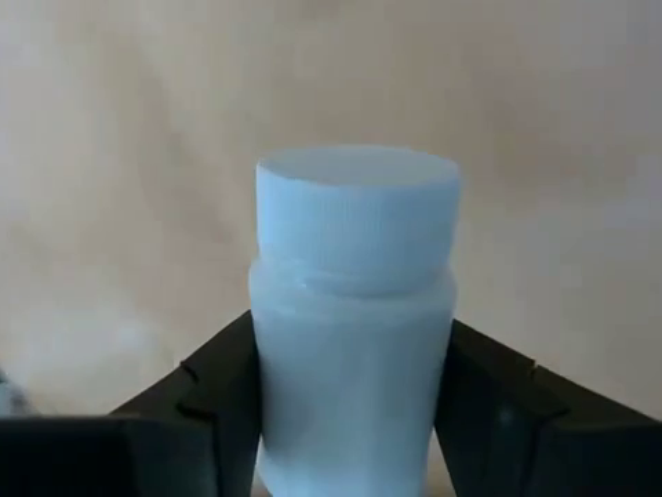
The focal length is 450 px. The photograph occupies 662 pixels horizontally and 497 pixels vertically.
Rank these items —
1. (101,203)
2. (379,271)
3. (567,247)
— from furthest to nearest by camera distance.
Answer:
(101,203)
(567,247)
(379,271)

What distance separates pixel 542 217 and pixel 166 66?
12.9 cm

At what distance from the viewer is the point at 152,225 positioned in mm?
176

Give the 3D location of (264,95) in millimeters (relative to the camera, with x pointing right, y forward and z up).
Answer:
(-21, 141, 48)

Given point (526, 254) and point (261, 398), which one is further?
point (526, 254)

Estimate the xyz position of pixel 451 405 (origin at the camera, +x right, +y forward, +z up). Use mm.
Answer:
(23, 86, -30)

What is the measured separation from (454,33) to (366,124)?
0.111ft

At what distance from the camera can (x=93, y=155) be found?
0.543 feet

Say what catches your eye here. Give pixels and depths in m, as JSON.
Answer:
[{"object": "white bottle", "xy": [353, 325], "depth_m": 0.072}]

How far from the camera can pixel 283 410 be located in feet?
0.27

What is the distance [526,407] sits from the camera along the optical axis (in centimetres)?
6.3

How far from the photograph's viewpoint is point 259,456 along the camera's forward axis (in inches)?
3.63

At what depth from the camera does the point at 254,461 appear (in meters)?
0.08

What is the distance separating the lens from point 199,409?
0.06 metres

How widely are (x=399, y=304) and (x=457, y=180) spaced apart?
0.02m

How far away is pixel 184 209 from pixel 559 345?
145 mm

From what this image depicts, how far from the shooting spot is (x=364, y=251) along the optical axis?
7.0 cm

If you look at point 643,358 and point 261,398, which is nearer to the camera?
point 261,398
